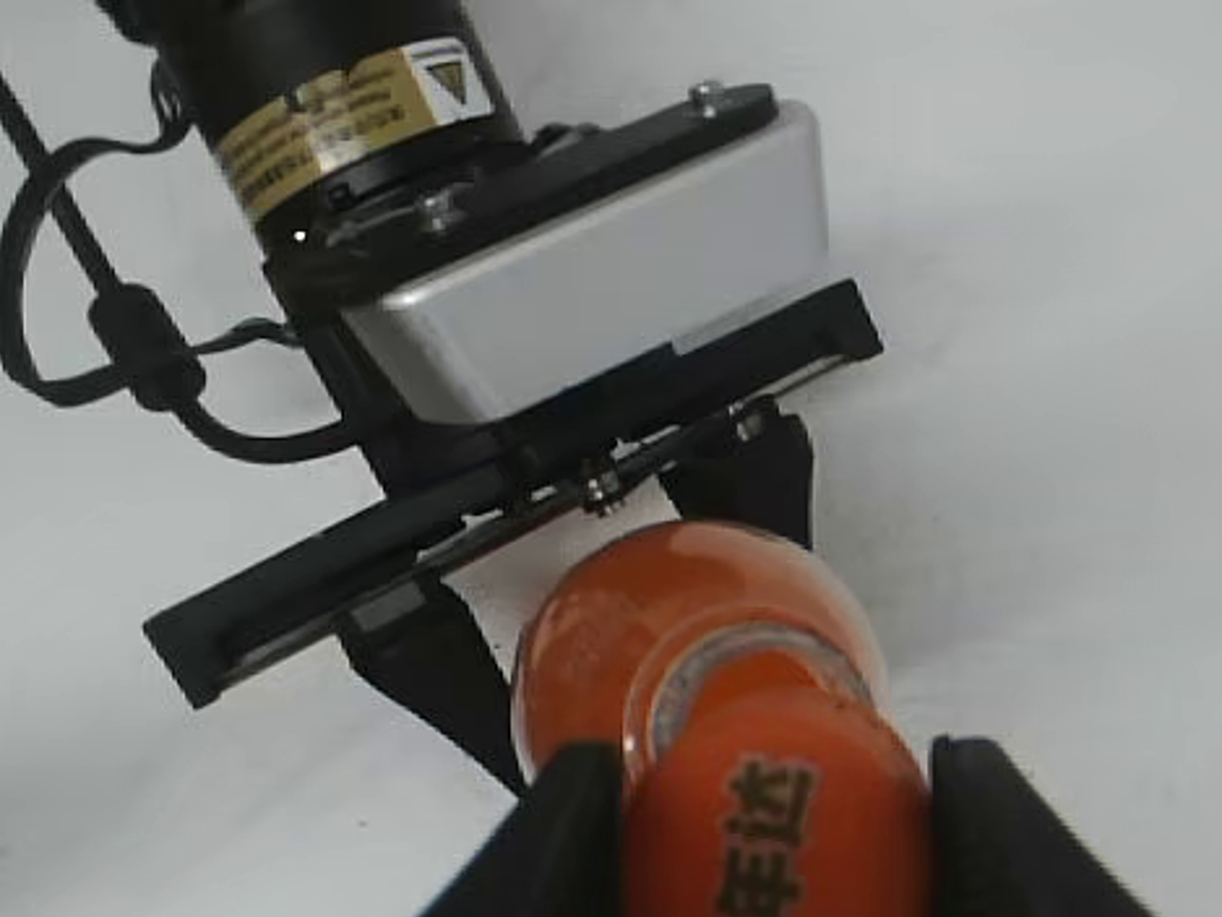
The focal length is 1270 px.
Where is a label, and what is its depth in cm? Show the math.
Position in the image: (418, 89)
Endpoints: (227, 178), (475, 63)
Span in the image = sqrt((475 - 227)^2 + (178 - 63)^2) = 273 px
Physical span ≈ 5.0 cm
Depth = focal length * physical span / span in the image = 1270 * 5.0 / 273 = 23.3 cm
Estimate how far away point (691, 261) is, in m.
0.186
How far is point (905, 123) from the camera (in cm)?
40.1
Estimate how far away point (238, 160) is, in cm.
23.5
